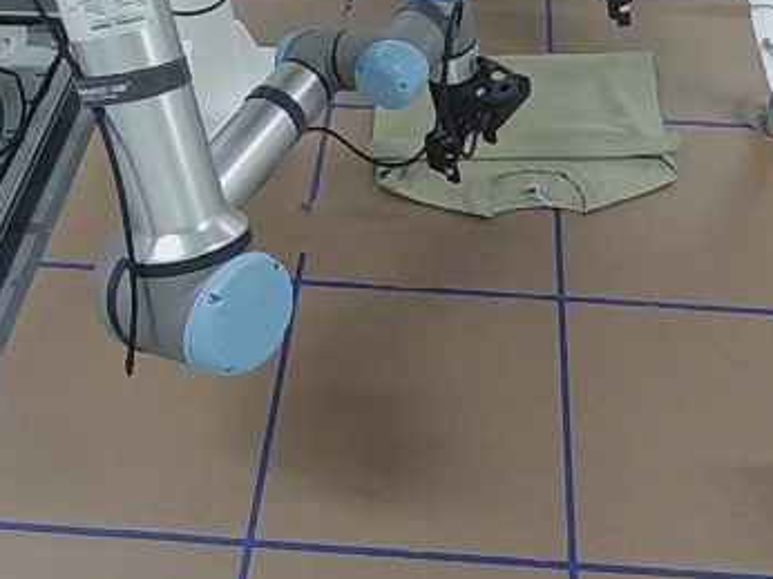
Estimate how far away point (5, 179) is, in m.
2.357
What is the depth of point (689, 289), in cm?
124.7
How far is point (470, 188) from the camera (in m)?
1.362
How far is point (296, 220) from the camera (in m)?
1.320
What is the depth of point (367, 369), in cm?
116.1
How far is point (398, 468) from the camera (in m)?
1.074
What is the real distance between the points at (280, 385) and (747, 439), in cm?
63.6
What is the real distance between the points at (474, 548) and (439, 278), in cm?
42.0
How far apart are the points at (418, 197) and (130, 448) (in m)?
0.590
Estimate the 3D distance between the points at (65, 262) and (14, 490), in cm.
37.1
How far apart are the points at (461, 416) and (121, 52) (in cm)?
65.8
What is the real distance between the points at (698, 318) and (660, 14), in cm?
73.1
